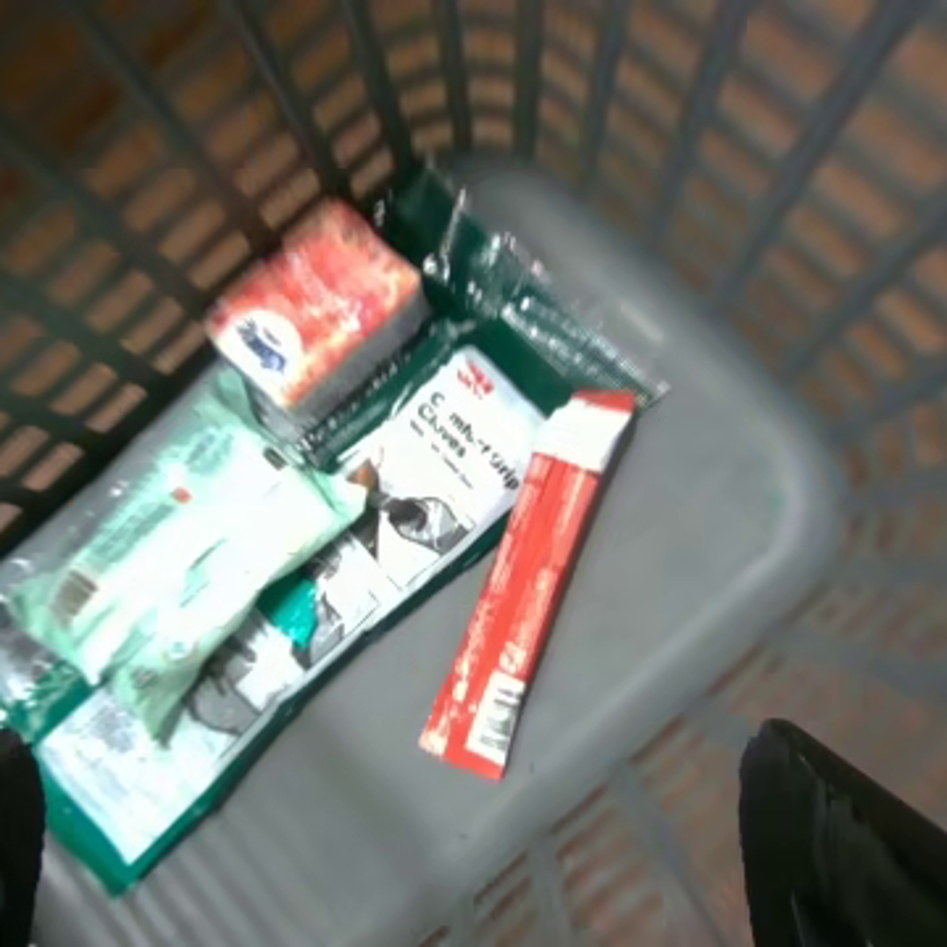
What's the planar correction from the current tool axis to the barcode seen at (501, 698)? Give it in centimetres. right by 3.5 cm, down by 15.1 cm
